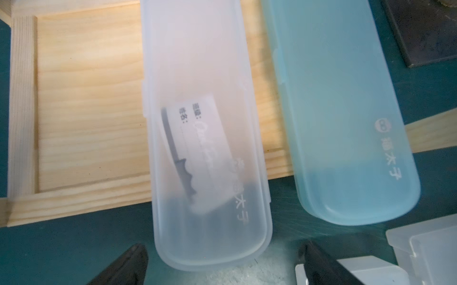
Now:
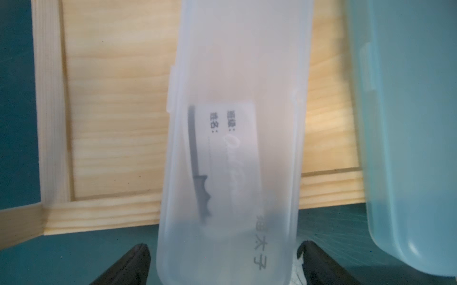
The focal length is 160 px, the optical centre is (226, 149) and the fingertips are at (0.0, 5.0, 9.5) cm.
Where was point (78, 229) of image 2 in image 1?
[40, 218]
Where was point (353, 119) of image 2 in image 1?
[278, 109]
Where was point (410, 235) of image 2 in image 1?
[324, 197]
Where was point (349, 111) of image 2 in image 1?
[275, 102]
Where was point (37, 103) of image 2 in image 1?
[10, 110]
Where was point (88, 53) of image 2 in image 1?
[57, 68]
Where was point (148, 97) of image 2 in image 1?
[110, 100]
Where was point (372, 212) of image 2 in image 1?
[297, 182]
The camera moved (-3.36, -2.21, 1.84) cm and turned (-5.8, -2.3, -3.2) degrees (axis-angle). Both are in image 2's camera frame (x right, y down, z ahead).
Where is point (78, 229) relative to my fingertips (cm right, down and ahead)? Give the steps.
In image 1: (40, 218)
Lens distortion: small
Corrected for the turn = (40, 218) rotated by (5.8, 2.3, 3.2) degrees = (57, 188)
Disparity in y = 188 - 229 = -41 px
Pixels from centre = 188 - 149 = 39 px
Depth = (focal length * move down - pixels from centre * move ahead) / disparity = (160 * (-2.21) - 39 * 1.84) / (-41) = (-353.6 - 71.76) / (-41) = -425.36 / (-41) = 10.4 cm
Right of the camera ≈ -9.7 cm
Down from the camera ≈ 4.9 cm
From the fingertips = (right, down, depth) - fingertips = (-9.7, 4.9, 10.4) - (0.0, 5.0, 9.5) = (-9.7, -0.1, 0.9) cm
Would closing now pinch that exact spot? no
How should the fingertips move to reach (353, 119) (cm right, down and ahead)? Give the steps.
In image 1: (278, 109)
Lens distortion: small
Corrected for the turn = (278, 109) rotated by (5.8, 2.3, 3.2) degrees = (290, 94)
Disparity in x = 290 - 353 = -63 px
Pixels from centre = 290 - 226 = 64 px
Depth = (focal length * move right - pixels from centre * move ahead) / disparity = (160 * (-3.36) - 64 * 1.84) / (-63) = (-537.6 - 117.76) / (-63) = -655.36 / (-63) = 10.4 cm
Right of the camera = (x - centre x) * depth / focal length = (353 - 226) * 10.4 / 160 = 8.3 cm
Down from the camera = (y - centre y) * depth / focal length = (119 - 149) * 10.4 / 160 = -1.9 cm
From the fingertips = (right, down, depth) - fingertips = (8.3, -1.9, 10.4) - (0.0, 5.0, 9.5) = (8.3, -6.9, 0.9) cm
Would closing now pinch that exact spot? no
